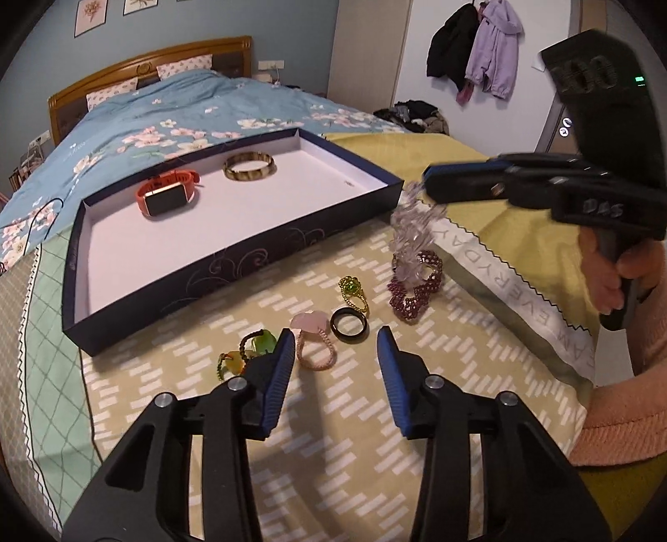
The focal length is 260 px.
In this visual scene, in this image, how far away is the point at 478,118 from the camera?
123.2 centimetres

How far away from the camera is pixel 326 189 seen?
0.254 m

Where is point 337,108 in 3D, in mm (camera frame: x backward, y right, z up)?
(-902, 5, 656)

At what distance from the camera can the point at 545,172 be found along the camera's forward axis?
82 millimetres

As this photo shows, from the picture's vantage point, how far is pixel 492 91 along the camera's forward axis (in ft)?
3.261

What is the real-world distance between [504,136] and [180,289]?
1.707 meters

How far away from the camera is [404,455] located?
10.0 cm

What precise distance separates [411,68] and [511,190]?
2.009 meters

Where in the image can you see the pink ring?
(314, 340)

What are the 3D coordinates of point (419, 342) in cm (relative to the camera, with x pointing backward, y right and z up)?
(-14.8, 5.1, -4.5)

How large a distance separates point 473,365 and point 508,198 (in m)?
0.102

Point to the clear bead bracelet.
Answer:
(410,234)

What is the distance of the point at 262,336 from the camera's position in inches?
5.16

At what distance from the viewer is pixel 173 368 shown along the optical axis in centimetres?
11.4

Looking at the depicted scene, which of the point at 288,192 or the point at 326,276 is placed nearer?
the point at 326,276

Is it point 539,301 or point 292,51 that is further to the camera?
point 292,51

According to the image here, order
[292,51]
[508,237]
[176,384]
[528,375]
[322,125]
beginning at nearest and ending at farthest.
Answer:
[176,384] < [528,375] < [508,237] < [322,125] < [292,51]

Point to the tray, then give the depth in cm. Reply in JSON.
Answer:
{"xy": [233, 259], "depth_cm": 14.8}

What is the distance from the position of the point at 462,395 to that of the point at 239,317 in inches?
4.94

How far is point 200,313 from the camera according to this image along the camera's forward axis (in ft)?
0.467
